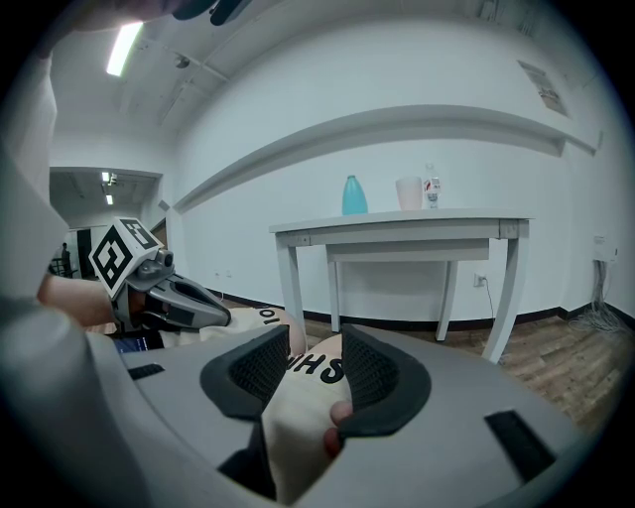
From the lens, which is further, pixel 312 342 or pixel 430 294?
pixel 312 342

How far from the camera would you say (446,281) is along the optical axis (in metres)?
0.704

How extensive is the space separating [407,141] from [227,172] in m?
1.689

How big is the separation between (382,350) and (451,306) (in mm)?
1026

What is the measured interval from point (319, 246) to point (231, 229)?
1.088m

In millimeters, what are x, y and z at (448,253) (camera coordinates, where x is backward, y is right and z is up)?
(-345, 381, -4)

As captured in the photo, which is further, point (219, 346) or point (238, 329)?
point (238, 329)

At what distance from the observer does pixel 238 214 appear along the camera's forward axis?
1.480 m

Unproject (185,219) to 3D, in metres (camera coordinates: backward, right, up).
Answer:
(-2.149, -2.326, 0.577)

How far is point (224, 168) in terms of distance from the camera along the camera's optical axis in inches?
50.99

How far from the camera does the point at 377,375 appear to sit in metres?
0.062

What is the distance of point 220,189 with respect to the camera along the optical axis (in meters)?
1.583

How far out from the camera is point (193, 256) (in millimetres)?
2112

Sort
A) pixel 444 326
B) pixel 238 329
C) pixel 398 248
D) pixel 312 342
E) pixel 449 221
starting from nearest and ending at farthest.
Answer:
pixel 238 329
pixel 449 221
pixel 398 248
pixel 444 326
pixel 312 342

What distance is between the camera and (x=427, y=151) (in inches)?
28.37

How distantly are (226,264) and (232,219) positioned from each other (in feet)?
1.831

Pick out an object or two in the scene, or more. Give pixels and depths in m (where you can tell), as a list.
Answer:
- white table (397, 226): 0.356 m
- pale cup (409, 192): 0.360 m
- small clear bottle (432, 189)
- teal container (355, 196): 0.431 m

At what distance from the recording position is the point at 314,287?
119.1cm
